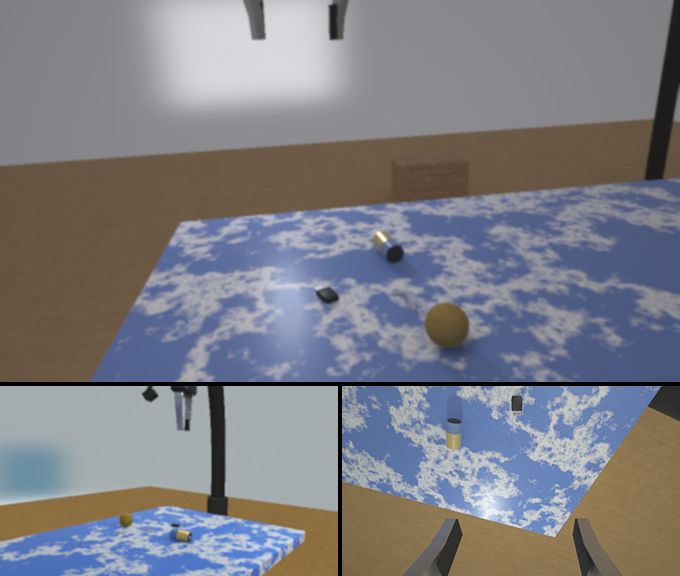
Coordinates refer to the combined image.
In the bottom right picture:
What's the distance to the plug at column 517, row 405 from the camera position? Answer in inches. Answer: 13.5 inches.
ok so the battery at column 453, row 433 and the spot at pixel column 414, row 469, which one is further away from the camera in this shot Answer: The spot at pixel column 414, row 469.
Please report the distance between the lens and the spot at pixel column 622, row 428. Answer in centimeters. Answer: 36.0 centimeters.
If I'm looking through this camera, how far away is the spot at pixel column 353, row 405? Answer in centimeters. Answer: 36.7 centimeters.
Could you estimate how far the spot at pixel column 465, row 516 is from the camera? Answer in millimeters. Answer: 1505 millimeters.
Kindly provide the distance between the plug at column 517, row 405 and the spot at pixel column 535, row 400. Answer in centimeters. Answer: 3.4 centimeters.
